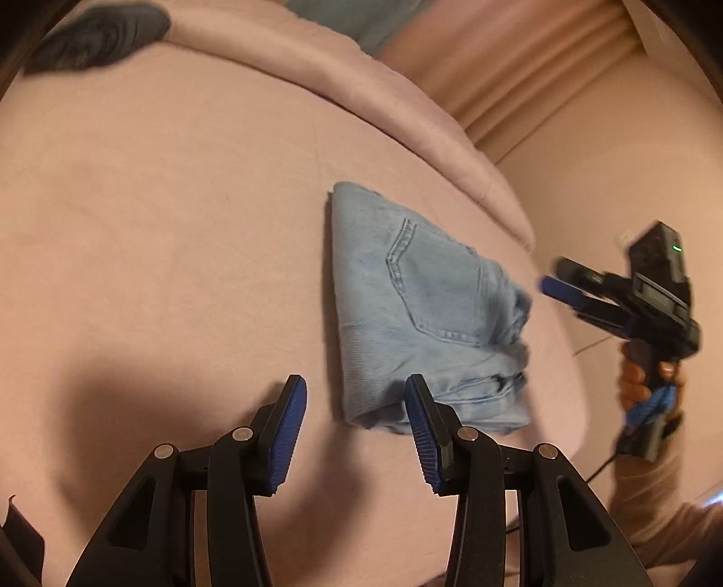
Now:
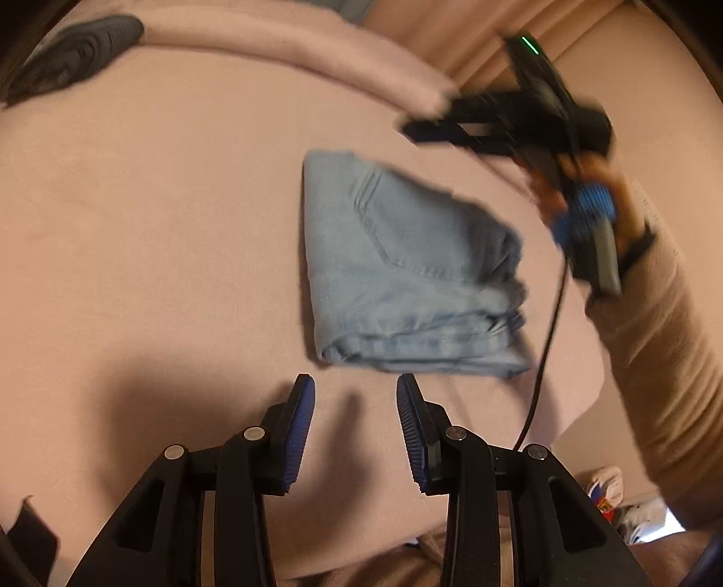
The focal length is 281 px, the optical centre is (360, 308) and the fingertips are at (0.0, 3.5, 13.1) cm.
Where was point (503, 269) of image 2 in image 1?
[511, 332]
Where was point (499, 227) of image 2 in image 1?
[513, 291]
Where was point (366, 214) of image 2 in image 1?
[397, 270]
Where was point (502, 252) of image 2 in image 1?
[513, 316]
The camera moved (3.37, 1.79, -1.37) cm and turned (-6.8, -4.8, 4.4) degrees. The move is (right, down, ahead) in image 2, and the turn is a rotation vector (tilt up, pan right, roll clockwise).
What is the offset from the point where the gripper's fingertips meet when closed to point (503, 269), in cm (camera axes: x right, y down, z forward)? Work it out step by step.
In image 1: (511, 332)
Lens distortion: too large to triangulate
Depth by eye ≈ 24.1 cm
Right of the camera ≈ 13.6 cm
Down from the camera ≈ -3.7 cm
Offset = (right, down, depth) - fingertips = (13.6, -3.7, 24.1) - (0.0, 3.5, 13.1) = (13.6, -7.2, 11.0) cm
Between the fingers? no
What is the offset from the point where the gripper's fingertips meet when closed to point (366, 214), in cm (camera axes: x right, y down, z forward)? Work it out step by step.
In image 1: (397, 270)
Lens distortion: small
Without the rotation = (397, 270) rotated by (6.8, 4.8, -4.4) degrees = (418, 231)
Shift in x = 418 - 366 = 52 px
Pixels from centre = 418 - 360 = 58 px
Depth = (focal length × move right - pixels from centre × move ahead) / shift = (281 × 3.37 - 58 × (-1.37)) / 52 = (946.97 - (-79.46)) / 52 = 1026.43 / 52 = 19.7 cm
Right of the camera ≈ 0.4 cm
Down from the camera ≈ -6.9 cm
Offset = (right, down, depth) - fingertips = (0.4, -6.9, 19.7) - (0.0, 3.5, 13.1) = (0.4, -10.4, 6.6) cm
Between the fingers? no
